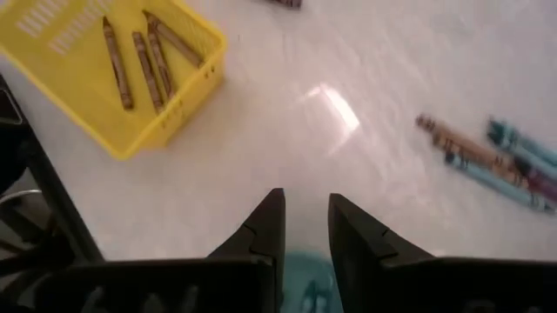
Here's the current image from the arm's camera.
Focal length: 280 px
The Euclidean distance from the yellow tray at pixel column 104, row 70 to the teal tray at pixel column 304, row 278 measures 26 cm.
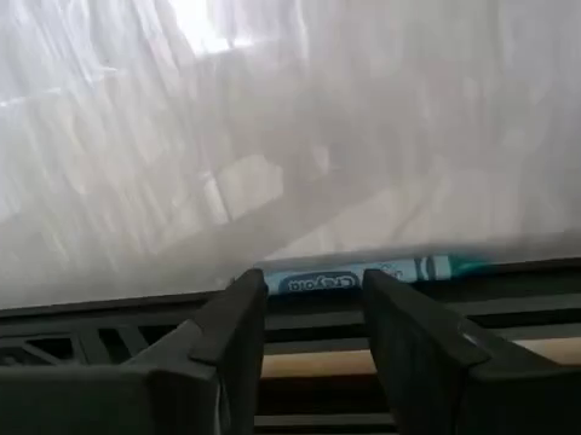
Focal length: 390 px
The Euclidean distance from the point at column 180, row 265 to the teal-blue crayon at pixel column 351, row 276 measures 5 cm.
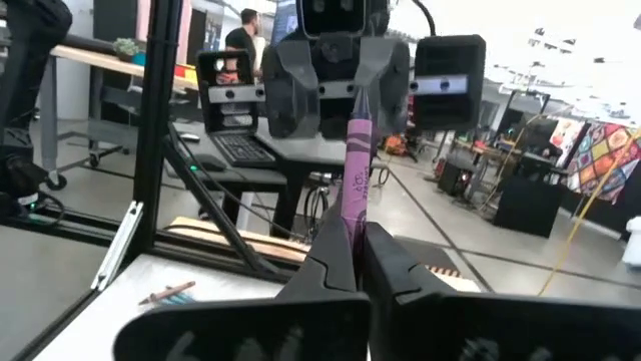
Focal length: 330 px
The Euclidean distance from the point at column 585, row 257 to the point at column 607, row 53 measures 251 cm.
